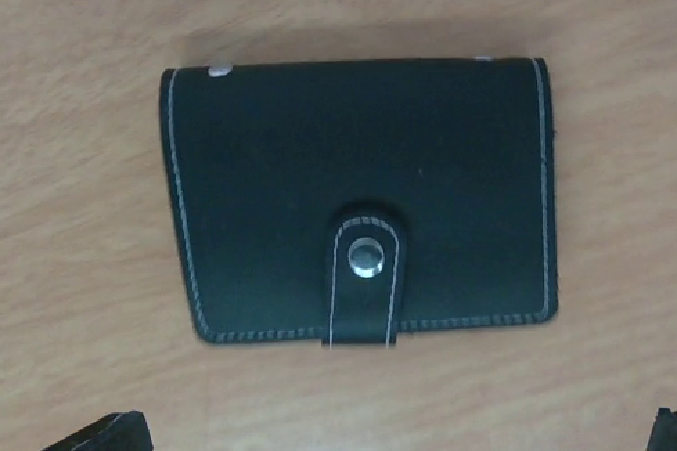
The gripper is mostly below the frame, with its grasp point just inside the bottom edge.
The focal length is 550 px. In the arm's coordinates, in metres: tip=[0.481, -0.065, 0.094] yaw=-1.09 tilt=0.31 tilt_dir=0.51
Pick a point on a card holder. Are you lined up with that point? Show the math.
Card holder: at (363, 202)
Going straight down, the gripper lands at: (400, 336)
Gap right in the picture ≈ -0.011 m
Gap up in the picture ≈ 0.038 m
Picture right, in the arm's axes = (cos(yaw), sin(yaw)) = (cos(-1.09), sin(-1.09)) = (0.462, -0.887)
Picture up, in the arm's axes = (-sin(yaw), cos(yaw)) = (0.887, 0.462)
Move = gap right × picture right + gap up × picture up = -0.011 × (0.462, -0.887) + 0.038 × (0.887, 0.462) = (0.029, 0.027) m
Target = tip + move = (0.481, -0.065) + (0.029, 0.027) = (0.510, -0.038) m
Distance to move = √(0.029² + 0.027²) = 0.040 m
Lined up (within 0.02 m)? 0.040 ≥ 0.02, so no
